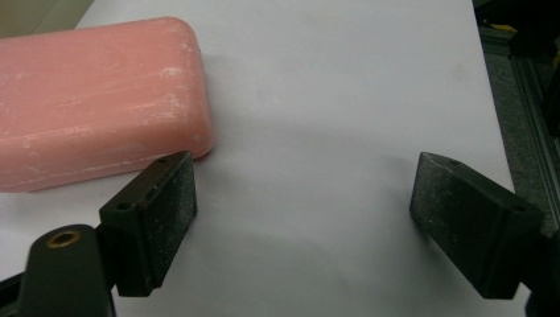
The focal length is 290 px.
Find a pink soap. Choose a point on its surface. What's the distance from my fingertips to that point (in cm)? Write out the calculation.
Where the fingertips would meet: pixel (302, 175), depth ≈ 11.2 cm
Pink soap: pixel (103, 103), depth ≈ 8.7 cm
Ahead = object depth − fingertip depth = 8.7 − 11.2 = -2.5 cm
Right of the fingertips ≈ -6.2 cm
Down from the fingertips ≈ -2.3 cm
Straight-line distance = √(ahead² + right² + down²) = √((-2.5)² + (-6.2)² + (-2.3)²) = 7.1 cm
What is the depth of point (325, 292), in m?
0.09
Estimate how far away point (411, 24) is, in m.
0.15
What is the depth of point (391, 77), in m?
0.13
